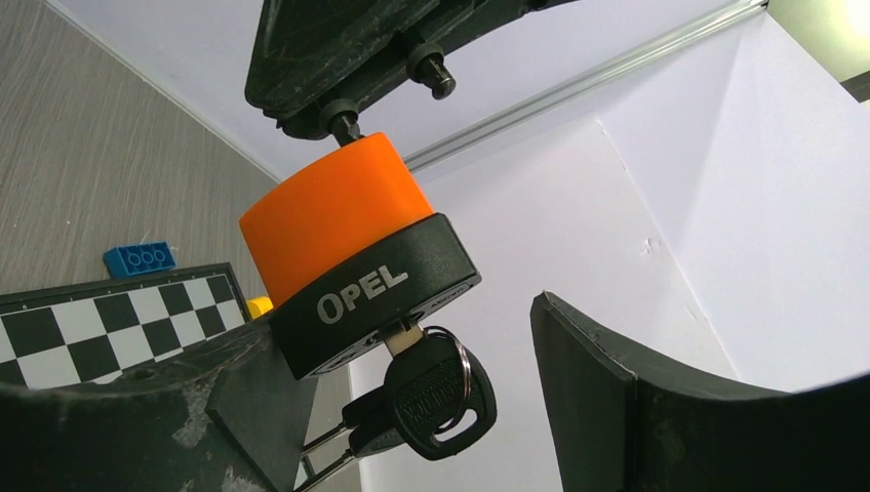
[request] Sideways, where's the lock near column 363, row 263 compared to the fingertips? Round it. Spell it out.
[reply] one centimetre left
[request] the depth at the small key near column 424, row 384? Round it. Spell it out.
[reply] nine centimetres
